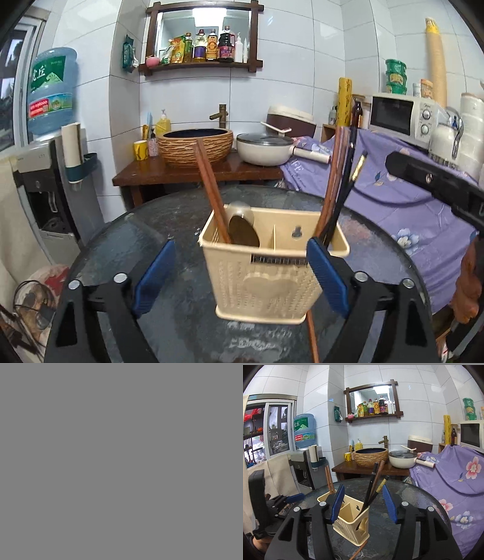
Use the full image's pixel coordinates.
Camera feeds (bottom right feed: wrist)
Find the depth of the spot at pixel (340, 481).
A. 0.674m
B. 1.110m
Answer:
A
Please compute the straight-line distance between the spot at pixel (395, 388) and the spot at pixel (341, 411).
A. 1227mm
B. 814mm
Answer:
B
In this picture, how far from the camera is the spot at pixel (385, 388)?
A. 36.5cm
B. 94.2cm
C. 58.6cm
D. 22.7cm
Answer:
B
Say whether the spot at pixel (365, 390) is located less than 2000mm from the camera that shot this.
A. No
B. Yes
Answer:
B
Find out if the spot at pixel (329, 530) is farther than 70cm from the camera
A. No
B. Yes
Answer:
A
